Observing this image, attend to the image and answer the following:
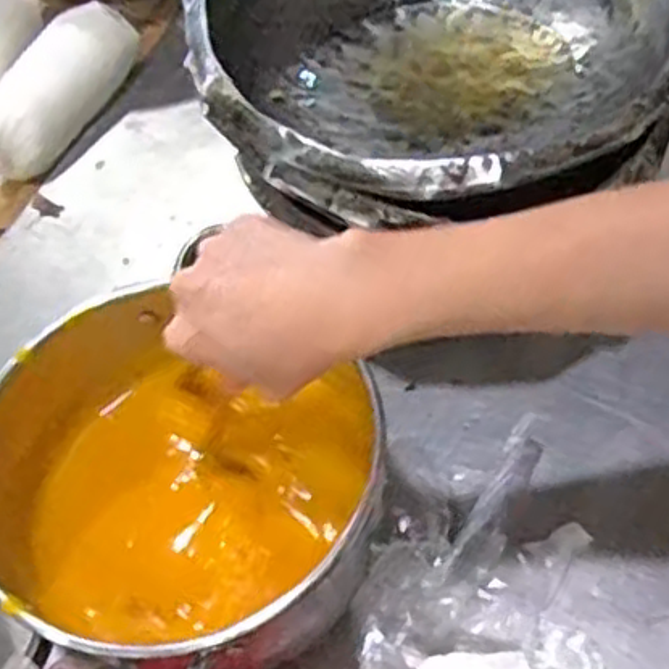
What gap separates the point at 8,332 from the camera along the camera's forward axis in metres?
0.701

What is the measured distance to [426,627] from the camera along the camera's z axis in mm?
498

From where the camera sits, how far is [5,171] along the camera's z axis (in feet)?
2.507

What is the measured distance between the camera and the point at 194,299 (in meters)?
0.407

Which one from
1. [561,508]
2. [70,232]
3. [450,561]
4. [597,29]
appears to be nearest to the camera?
[450,561]

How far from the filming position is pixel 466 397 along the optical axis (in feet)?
2.013

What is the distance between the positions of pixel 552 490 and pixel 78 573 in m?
0.275

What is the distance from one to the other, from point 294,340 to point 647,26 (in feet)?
1.135

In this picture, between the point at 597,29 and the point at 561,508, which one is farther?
the point at 597,29

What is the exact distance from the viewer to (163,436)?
0.560 meters

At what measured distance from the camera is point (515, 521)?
1.801 feet

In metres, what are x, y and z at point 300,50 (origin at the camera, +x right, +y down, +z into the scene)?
(-0.020, -0.181, 0.632)

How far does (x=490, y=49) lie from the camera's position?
64.2cm

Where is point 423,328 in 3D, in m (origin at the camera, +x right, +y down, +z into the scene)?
(0.035, -0.002, 0.377)

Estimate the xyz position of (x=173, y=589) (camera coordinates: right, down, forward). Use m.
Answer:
(-0.089, 0.141, 0.525)

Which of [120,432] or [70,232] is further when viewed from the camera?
[70,232]

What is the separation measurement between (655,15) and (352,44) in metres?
0.195

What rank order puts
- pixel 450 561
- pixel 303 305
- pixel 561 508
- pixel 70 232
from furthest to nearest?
pixel 70 232, pixel 561 508, pixel 450 561, pixel 303 305

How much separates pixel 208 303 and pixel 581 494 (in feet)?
0.897

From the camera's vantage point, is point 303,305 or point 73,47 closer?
point 303,305

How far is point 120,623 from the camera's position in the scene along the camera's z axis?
50.2cm

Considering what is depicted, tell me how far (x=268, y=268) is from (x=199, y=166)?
378mm

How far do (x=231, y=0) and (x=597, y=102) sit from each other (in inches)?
9.03
